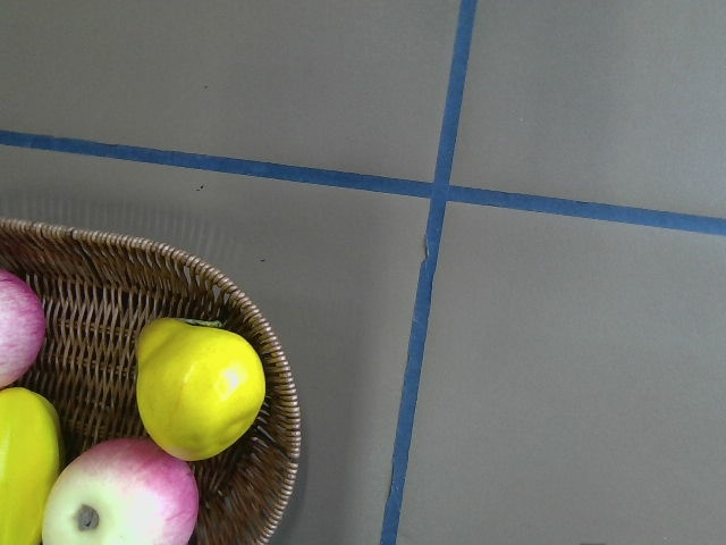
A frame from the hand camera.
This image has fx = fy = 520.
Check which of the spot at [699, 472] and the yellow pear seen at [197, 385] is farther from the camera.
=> spot at [699, 472]
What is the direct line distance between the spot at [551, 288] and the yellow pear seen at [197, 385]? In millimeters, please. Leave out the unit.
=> 217
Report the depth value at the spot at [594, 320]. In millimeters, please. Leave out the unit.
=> 326
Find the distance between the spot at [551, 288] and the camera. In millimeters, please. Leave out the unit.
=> 329
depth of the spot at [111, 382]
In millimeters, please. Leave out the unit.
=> 348
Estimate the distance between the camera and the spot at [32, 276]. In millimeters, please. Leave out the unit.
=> 350
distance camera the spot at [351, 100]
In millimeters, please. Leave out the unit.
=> 339
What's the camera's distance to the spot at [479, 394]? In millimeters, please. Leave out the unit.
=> 335
